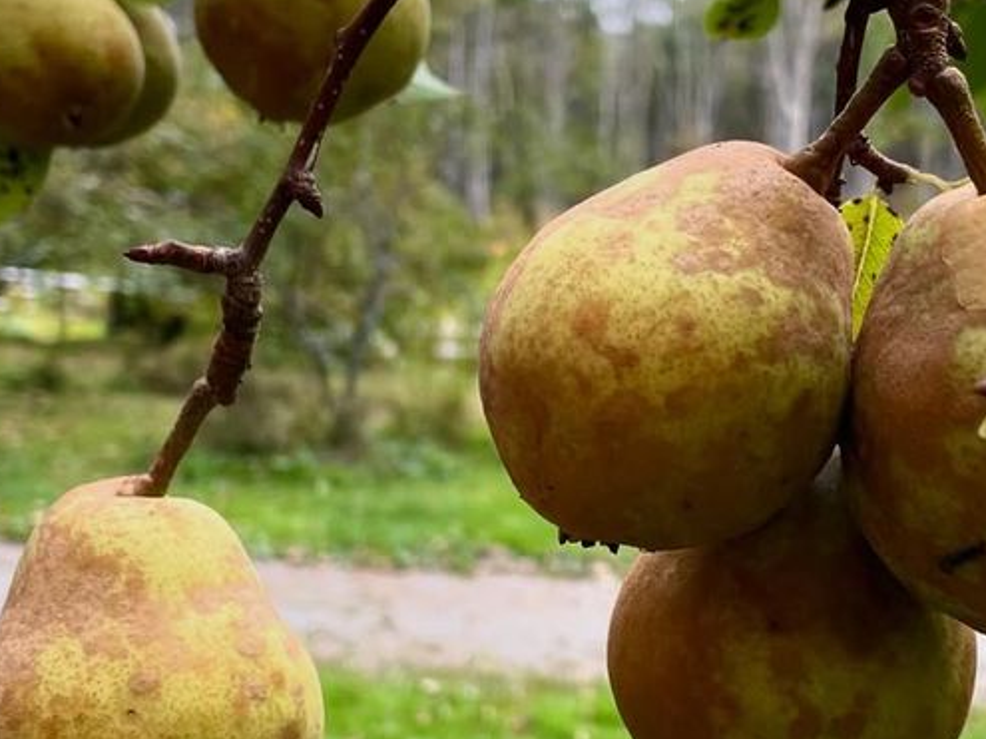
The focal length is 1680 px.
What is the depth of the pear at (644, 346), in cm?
26.2
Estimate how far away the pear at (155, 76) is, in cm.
65.4
